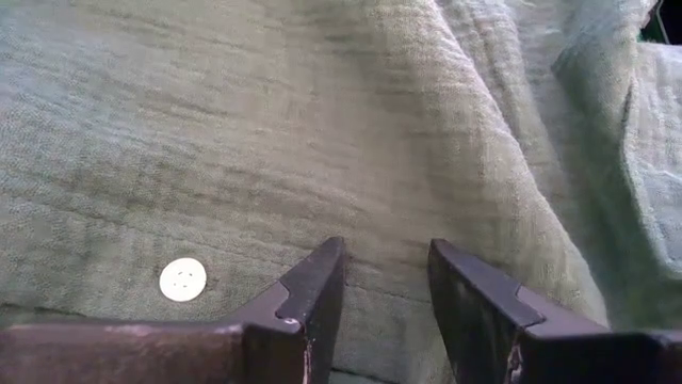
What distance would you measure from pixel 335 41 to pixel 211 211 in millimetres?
72

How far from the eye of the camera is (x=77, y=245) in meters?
0.097

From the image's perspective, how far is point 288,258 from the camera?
4.19 inches

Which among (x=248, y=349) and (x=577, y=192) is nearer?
(x=248, y=349)

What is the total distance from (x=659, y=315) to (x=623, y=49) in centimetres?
9.2

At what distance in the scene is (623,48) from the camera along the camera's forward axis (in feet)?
0.406

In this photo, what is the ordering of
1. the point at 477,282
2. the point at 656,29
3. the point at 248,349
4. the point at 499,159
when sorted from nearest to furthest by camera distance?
1. the point at 248,349
2. the point at 477,282
3. the point at 499,159
4. the point at 656,29

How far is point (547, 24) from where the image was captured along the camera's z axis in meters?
0.145

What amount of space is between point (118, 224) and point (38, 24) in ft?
0.249

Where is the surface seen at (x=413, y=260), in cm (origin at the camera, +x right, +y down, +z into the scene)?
(2.2, 2.0, 10.9)

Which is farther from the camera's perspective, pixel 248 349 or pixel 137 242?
pixel 137 242

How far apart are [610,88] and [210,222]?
147 mm

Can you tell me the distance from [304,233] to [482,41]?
0.346ft

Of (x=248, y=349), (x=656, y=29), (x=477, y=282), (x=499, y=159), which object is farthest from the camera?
(x=656, y=29)

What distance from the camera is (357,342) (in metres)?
0.100

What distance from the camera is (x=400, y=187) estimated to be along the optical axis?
112 mm

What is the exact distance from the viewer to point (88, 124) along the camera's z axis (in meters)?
0.105

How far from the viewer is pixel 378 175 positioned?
113 mm

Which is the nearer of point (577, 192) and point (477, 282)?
point (477, 282)

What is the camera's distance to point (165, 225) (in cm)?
10.2

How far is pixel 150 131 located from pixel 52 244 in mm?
42

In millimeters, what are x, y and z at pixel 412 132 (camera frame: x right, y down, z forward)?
(23, -21, 113)

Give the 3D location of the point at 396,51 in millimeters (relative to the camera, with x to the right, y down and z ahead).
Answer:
(17, -47, 113)
